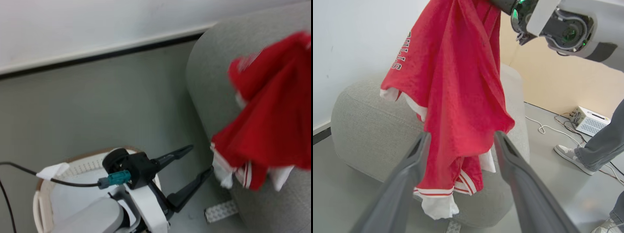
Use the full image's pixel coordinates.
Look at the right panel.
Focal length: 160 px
(1) Range to the spot at pixel x=543, y=176? In centimetres, please. Reply in plain English.
Solution: I'd estimate 90.0 centimetres.
(2) Find the depth of the spot at pixel x=495, y=213. In centimetres, please. Reply in plain English.
Solution: Roughly 39.1 centimetres.
(3) Determine whether the spot at pixel x=399, y=145 is located at a distance greater than 30 centimetres from the camera.
Solution: Yes
(4) Find the distance between the spot at pixel x=513, y=158 and the spot at pixel x=476, y=198. In centimetres, please. Reply in plain English.
Solution: The distance is about 34.2 centimetres.
(5) Range to the spot at pixel x=476, y=198? In centimetres, please. Reply in plain English.
Solution: Around 37.1 centimetres.
(6) Does the camera see the spot at pixel x=368, y=158 from a shorter distance than the spot at pixel x=550, y=148?
Solution: Yes
